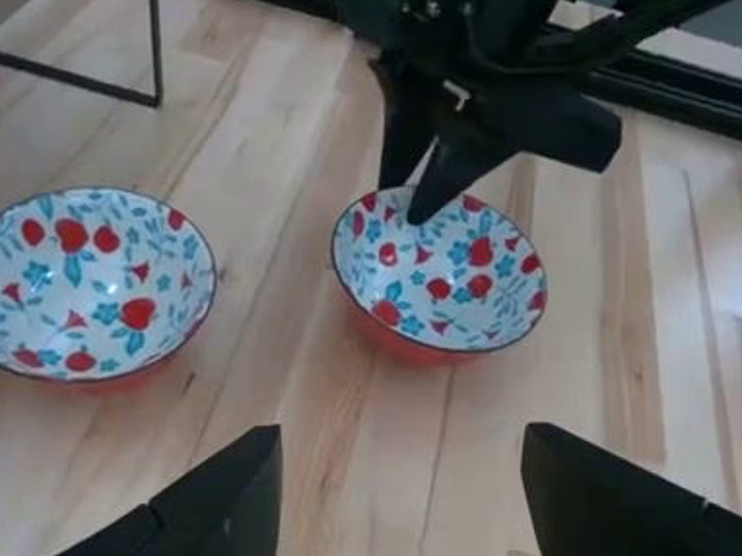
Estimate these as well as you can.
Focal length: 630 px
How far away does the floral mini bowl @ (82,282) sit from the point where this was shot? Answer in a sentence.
It's about 34.4 cm away.
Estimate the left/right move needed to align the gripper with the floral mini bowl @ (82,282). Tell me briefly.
15.9 cm left, more or less.
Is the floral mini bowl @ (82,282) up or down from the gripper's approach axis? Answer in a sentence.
The gripper should go down.
